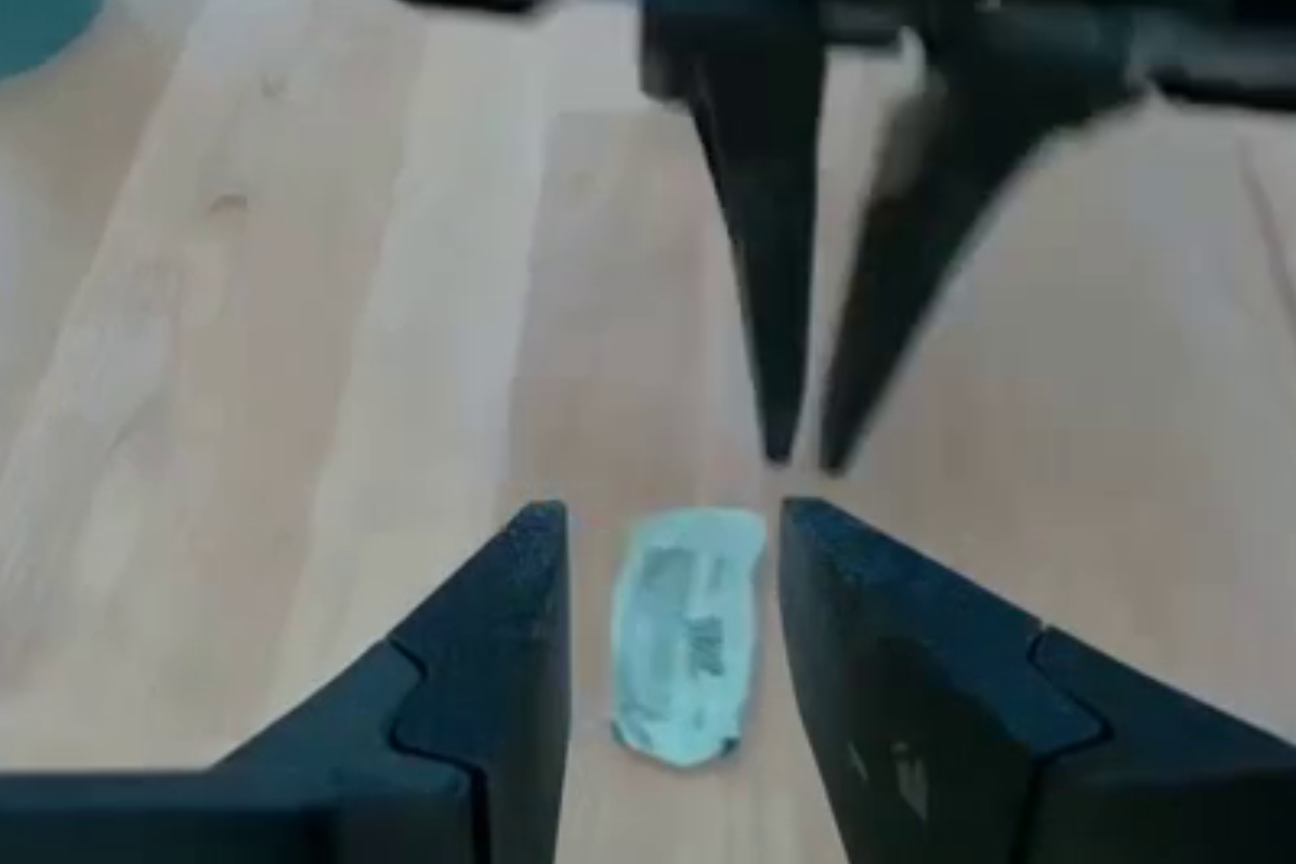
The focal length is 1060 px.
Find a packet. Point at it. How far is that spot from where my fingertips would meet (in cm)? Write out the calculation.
Where the fingertips would meet: at (664, 532), depth ≈ 11.0 cm
Packet: at (693, 631), depth ≈ 22.6 cm
Forward = object depth - fingertip depth = 22.6 - 11.0 = 11.6 cm
Right of the fingertips ≈ 1.7 cm
Down from the fingertips ≈ 4.2 cm
Total distance = √(forward² + right² + down²) = √(11.6² + 1.7² + 4.2²) = 12.5 cm
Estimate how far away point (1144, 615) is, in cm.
21.2
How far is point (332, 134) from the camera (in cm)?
32.9
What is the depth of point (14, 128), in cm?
35.6
